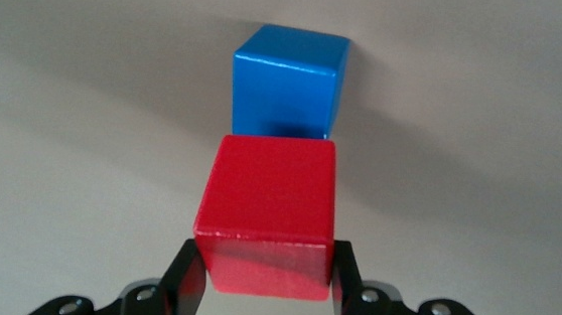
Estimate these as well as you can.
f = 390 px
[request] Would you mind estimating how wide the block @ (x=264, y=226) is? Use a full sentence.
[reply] Measured across, the block @ (x=264, y=226) comes to 0.048m.
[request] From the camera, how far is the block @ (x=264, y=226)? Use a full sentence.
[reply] The depth of the block @ (x=264, y=226) is 0.134m.
